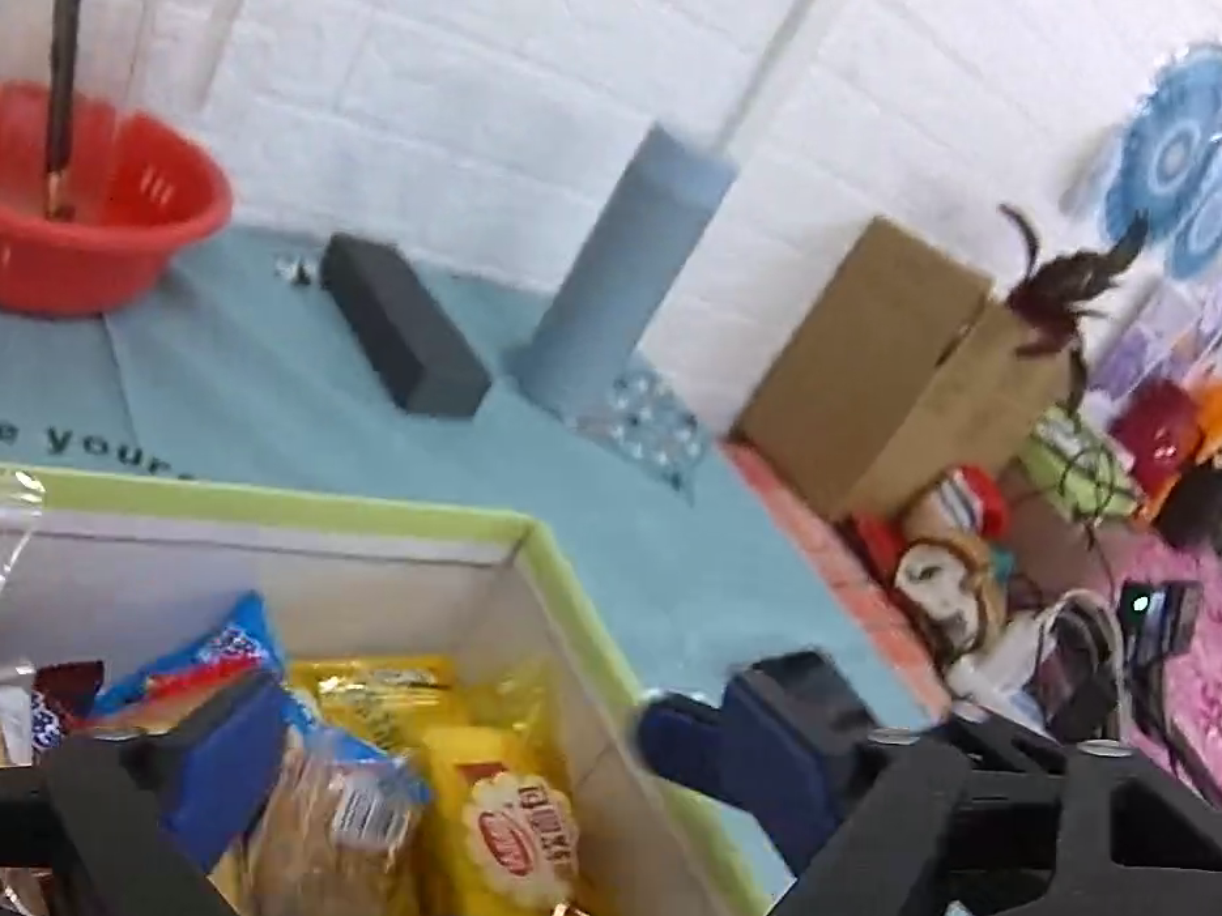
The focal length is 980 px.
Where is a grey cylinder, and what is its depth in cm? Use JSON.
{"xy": [676, 184], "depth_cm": 53.3}
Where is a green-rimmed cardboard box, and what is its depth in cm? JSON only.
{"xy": [132, 567], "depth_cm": 25.8}
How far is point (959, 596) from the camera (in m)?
0.800
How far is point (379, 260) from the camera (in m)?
0.589
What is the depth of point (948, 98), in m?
0.781
